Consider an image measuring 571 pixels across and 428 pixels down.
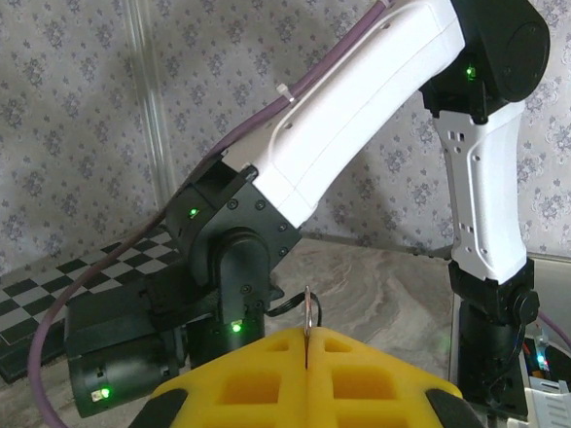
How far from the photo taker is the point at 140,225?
98.6 cm

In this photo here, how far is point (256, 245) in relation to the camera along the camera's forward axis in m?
0.221

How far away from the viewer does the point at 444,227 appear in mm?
771

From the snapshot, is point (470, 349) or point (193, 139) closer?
point (470, 349)

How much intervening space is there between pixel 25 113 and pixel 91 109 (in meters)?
0.139

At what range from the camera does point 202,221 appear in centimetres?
22.5

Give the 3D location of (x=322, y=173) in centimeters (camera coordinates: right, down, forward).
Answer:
(2.4, -2.7, 25.0)

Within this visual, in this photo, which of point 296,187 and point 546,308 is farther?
point 546,308

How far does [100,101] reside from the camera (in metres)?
0.836

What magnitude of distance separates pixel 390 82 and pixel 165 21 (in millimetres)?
782

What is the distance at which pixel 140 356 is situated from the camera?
0.758ft

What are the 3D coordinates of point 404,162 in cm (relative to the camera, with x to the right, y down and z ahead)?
(23.9, -10.3, 75.9)

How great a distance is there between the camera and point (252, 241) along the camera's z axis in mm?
220

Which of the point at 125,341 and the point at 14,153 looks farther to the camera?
the point at 14,153

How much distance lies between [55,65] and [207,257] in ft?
2.346

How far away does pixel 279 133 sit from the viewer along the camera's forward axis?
0.241 metres

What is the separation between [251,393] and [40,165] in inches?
31.98
